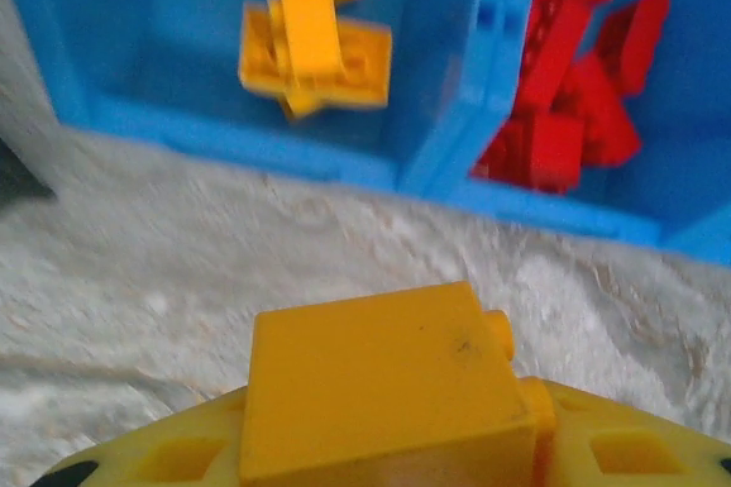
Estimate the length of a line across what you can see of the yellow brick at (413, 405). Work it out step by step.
Real size ≈ 3.7 cm
Edge pixels: (245, 405), (526, 405)
Size in the image = 526 - 245 = 281 px
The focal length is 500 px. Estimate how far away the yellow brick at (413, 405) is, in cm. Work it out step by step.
Distance = focal length * real size / size in the image = 500 * 3.7 / 281 = 6.6 cm
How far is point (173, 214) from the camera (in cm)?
25.7
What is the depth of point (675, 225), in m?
0.265
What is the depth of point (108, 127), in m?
0.198
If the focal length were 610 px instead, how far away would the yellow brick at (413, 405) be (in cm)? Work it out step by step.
Distance = focal length * real size / size in the image = 610 * 3.7 / 281 = 8.0 cm
